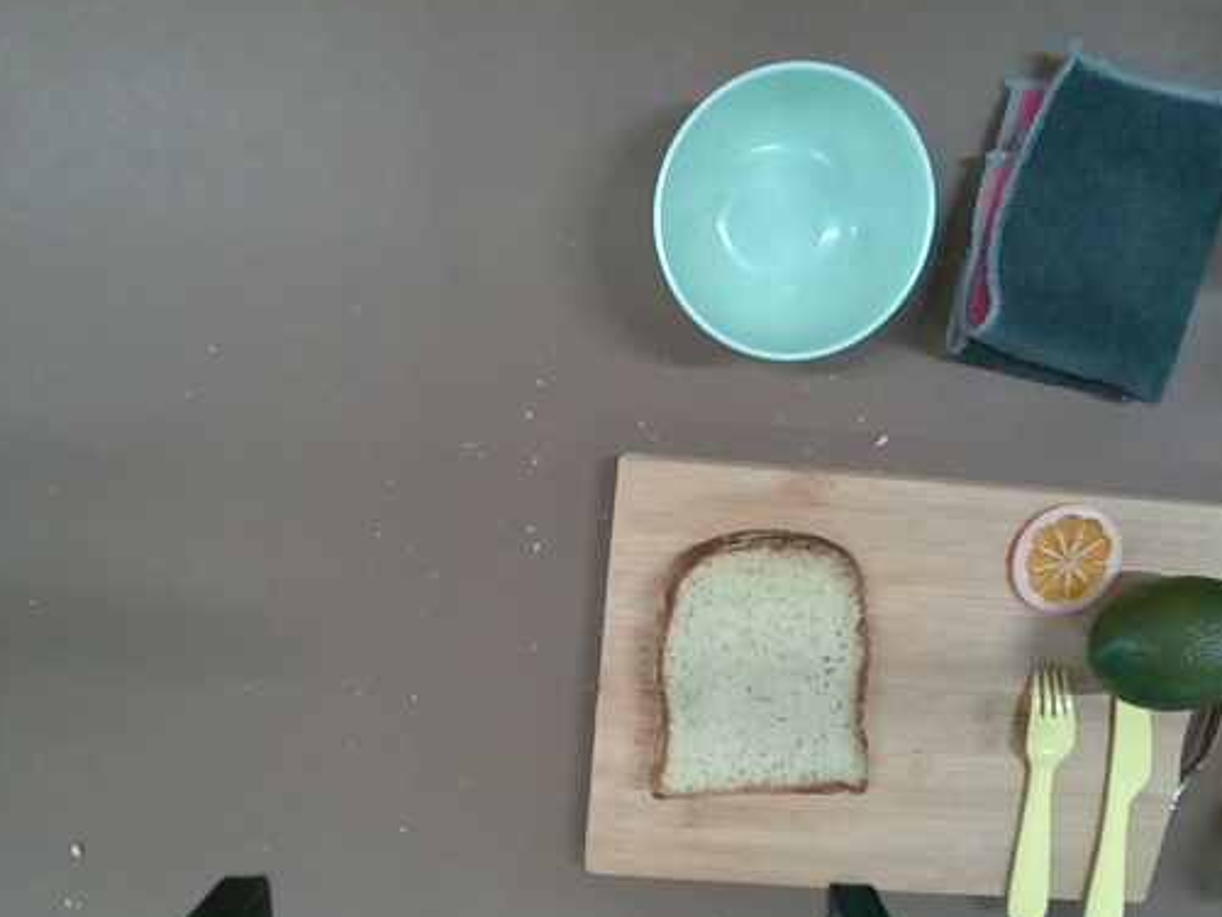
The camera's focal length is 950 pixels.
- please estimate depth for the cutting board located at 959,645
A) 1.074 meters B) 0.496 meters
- B
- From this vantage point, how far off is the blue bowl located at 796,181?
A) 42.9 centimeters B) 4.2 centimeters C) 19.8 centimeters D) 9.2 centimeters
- A
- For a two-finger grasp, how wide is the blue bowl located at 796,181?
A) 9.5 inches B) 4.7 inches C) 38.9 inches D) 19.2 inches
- B
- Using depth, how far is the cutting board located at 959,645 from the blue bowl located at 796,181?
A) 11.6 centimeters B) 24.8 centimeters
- B
